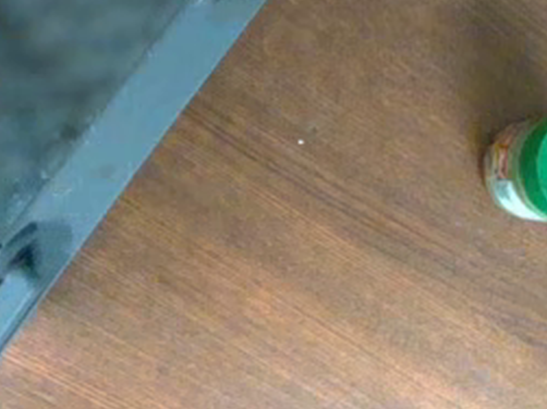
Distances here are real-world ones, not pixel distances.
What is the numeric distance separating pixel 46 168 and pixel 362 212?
0.203 meters

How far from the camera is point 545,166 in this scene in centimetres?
39.5

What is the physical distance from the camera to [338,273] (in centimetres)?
47.0

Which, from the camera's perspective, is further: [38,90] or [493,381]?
[493,381]

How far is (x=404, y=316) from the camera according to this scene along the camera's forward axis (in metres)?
0.475

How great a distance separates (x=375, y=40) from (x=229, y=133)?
0.385 ft

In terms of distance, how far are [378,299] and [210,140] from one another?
15.2 centimetres

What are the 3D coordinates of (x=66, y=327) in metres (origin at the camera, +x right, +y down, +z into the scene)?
(-0.128, 0.076, 0.454)

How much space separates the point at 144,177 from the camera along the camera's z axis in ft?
1.500

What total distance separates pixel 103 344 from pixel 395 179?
215 millimetres

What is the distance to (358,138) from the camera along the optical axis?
0.470m

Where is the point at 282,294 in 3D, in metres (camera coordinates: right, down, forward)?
(0.007, 0.058, 0.467)

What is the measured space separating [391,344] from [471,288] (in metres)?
0.067

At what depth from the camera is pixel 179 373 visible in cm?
46.2

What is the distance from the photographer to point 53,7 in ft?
1.469

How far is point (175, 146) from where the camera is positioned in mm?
458

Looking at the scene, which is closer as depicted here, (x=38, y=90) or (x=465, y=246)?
(x=38, y=90)

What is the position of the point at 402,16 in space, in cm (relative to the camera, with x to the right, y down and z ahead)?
(8.8, -12.9, 47.1)

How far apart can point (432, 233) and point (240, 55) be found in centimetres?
17.5

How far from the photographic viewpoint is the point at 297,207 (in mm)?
467
